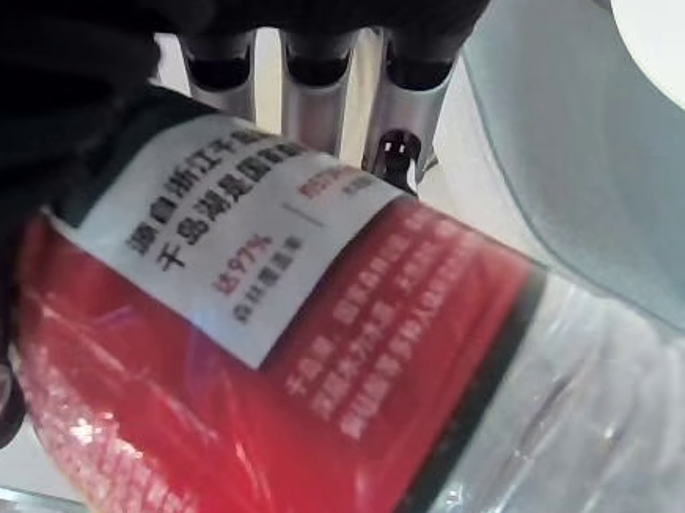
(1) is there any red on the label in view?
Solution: Yes, a large part of the label is red.
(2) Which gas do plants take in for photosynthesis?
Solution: Carbon dioxide
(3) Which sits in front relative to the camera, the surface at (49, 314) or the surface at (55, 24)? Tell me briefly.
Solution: Should be the surface at (55, 24).
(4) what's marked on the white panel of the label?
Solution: It has printed Chinese characters in dark and red ink, including a 97% figure.
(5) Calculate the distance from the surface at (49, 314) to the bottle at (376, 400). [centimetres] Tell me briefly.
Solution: Roughly 4.9 centimeters in a straight line.
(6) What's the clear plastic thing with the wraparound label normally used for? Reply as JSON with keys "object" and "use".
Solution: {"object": "plastic bottle", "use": "holding drinking water or another drink"}
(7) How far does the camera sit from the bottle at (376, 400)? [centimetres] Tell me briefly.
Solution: About 6.0 centimeters from the camera.
